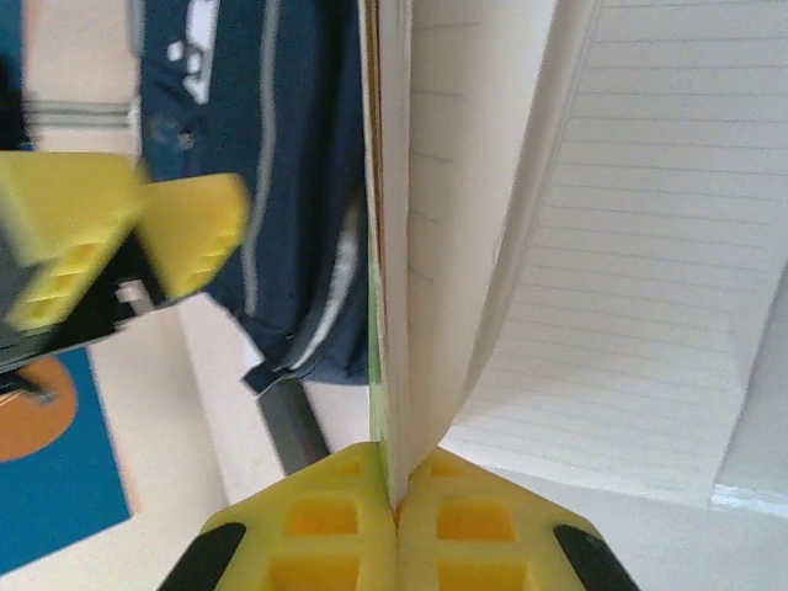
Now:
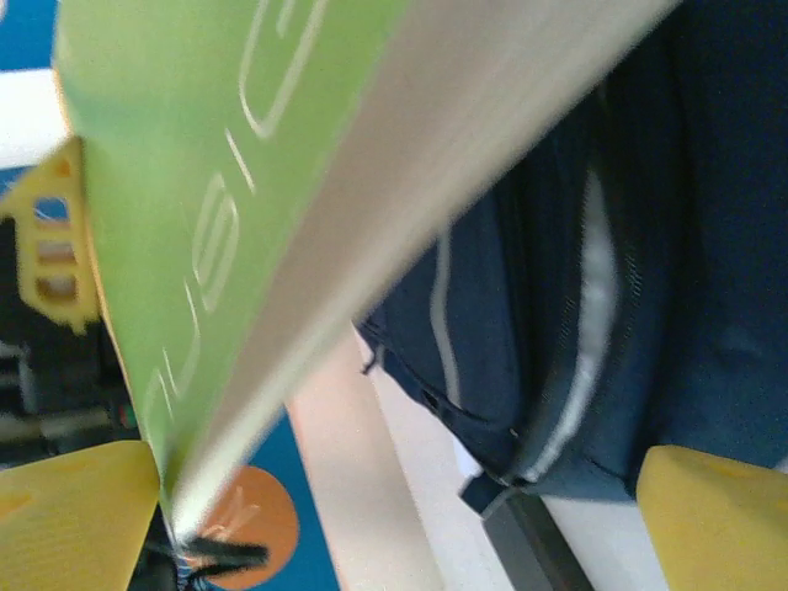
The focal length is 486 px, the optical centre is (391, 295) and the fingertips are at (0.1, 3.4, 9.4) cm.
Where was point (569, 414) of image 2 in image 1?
[320, 330]
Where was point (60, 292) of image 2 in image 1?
out of view
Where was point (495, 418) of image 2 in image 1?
[277, 325]
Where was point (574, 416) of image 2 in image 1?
[322, 332]
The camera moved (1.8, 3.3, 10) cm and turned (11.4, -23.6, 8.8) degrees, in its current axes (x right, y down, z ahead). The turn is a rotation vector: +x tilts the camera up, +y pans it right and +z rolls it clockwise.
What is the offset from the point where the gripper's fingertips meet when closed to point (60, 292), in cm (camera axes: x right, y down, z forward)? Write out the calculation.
In image 1: out of view, so can't triangulate
Depth ≈ 14.5 cm
Right of the camera = (x - centre x) × depth / focal length = (60 - 391) × 14.5 / 486 = -9.9 cm
Down from the camera = (y - centre y) × depth / focal length = (292 - 295) × 14.5 / 486 = -0.1 cm
From the fingertips = (right, down, depth) - fingertips = (-9.9, -0.1, 14.5) - (0.1, 3.4, 9.4) = (-10.0, -3.5, 5.1) cm
Is that point where the fingertips would close? no
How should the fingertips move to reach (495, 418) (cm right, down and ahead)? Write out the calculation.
In image 1: (277, 325)
Lens distortion: small, but the parallax is too slight for a reliable depth
Depth ≈ 24.3 cm
Right of the camera = (x - centre x) × depth / focal length = (495 - 391) × 24.3 / 486 = 5.2 cm
Down from the camera = (y - centre y) × depth / focal length = (418 - 295) × 24.3 / 486 = 6.2 cm
From the fingertips = (right, down, depth) - fingertips = (5.2, 6.2, 24.3) - (0.1, 3.4, 9.4) = (5.1, 2.8, 14.9) cm
Is that point where the fingertips would close? no
